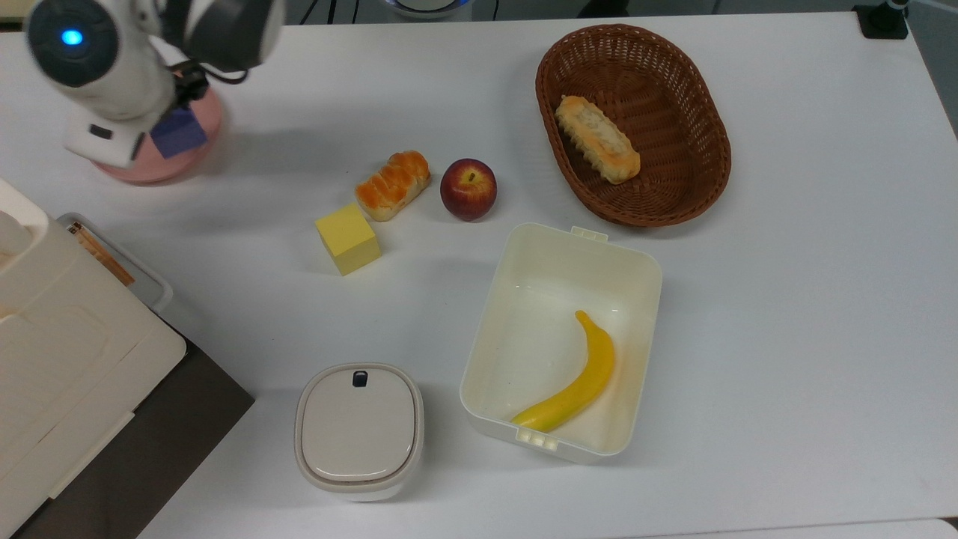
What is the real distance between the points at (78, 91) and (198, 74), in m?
0.253
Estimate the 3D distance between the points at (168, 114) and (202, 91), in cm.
7.4
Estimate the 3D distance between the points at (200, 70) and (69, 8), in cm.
26.9
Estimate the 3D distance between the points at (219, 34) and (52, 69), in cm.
13.0
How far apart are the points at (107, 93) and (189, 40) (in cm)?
8.7
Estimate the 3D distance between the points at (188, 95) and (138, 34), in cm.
28.5
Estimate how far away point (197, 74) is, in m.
0.771
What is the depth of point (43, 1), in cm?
50.5
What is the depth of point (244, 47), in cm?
58.4
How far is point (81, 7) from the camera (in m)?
0.508
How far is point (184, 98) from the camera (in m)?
0.815
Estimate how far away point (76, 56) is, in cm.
51.4
